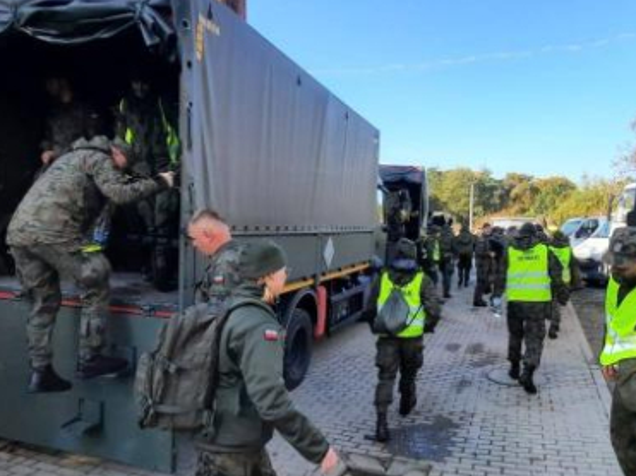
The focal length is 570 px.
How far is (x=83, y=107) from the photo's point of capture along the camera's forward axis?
5.99 metres

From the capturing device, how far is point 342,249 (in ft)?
26.4

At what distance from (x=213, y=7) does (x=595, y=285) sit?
15.2 m

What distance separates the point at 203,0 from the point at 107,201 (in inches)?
62.7

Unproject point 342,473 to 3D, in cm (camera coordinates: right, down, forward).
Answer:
(19, 182, 432)

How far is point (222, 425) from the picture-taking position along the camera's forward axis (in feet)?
7.77

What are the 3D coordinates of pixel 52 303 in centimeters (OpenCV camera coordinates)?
(-184, 47, 406)

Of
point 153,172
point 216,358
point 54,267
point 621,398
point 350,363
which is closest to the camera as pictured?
point 216,358

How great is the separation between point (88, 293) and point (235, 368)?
1.98 meters

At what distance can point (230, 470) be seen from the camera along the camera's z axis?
2332mm

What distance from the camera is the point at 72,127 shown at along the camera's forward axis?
5927 mm

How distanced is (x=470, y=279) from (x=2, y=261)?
1523cm

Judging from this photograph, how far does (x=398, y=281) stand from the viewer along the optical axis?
16.8 ft

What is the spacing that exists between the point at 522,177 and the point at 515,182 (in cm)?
111

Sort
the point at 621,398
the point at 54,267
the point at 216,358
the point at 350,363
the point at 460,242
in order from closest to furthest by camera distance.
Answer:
the point at 216,358
the point at 621,398
the point at 54,267
the point at 350,363
the point at 460,242

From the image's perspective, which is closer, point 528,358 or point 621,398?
point 621,398

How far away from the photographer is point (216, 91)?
450cm

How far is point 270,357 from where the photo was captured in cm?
225

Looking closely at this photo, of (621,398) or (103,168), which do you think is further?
(103,168)

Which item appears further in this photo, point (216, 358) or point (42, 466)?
point (42, 466)

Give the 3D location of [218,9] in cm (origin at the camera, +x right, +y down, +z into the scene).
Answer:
(-74, -172, 450)

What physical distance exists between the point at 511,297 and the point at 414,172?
8666mm

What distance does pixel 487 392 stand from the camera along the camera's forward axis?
20.9ft
